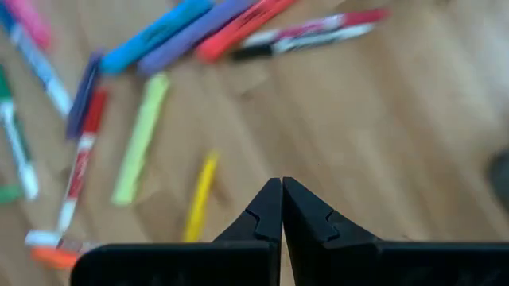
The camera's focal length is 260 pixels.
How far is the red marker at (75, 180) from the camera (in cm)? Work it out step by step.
Actual span: about 14.0 cm
Edge pixels: (62, 232), (100, 89)
Apparent span = sqrt((100 - 62)^2 + (232 - 89)^2) = 148 px
Depth = focal length * actual span / apparent span = 260 * 14.0 / 148 = 24.6 cm
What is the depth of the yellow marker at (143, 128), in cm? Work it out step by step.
Actual span: about 12.4 cm
Edge pixels: (119, 204), (161, 73)
Apparent span = sqrt((161 - 119)^2 + (204 - 73)^2) = 138 px
Depth = focal length * actual span / apparent span = 260 * 12.4 / 138 = 23.4 cm
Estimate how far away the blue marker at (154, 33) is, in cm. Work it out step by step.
Actual span: about 1.7 cm
Edge pixels: (149, 26), (161, 42)
Apparent span = sqrt((161 - 149)^2 + (42 - 26)^2) = 20 px
Depth = focal length * actual span / apparent span = 260 * 1.7 / 20 = 22.1 cm
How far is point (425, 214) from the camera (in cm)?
25.2
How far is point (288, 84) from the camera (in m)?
0.25
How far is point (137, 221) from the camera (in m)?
0.24
